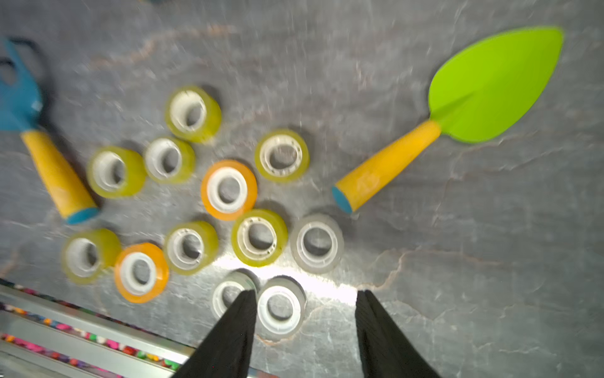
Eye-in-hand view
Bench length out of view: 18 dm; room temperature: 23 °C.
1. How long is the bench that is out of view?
18 dm
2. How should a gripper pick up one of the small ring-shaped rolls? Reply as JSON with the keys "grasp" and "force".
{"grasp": "close the fingers on opposite sides of the outer rim", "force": "gentle"}
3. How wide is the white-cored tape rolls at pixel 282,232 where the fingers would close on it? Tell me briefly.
I'd say 51 millimeters.
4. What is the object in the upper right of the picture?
It is a trowel with a bright green blade and a yellow-orange handle.
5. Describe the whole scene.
A grey, marble-patterned surface holds a loose group of small tape rolls in yellow, orange and clear or white. Two garden-style hand tools with yellow-orange handles lie on either side of them. Dark gripper fingers reach in from the bottom edge.
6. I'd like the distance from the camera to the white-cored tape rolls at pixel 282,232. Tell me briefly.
About 194 millimeters.
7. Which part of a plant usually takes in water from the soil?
The roots
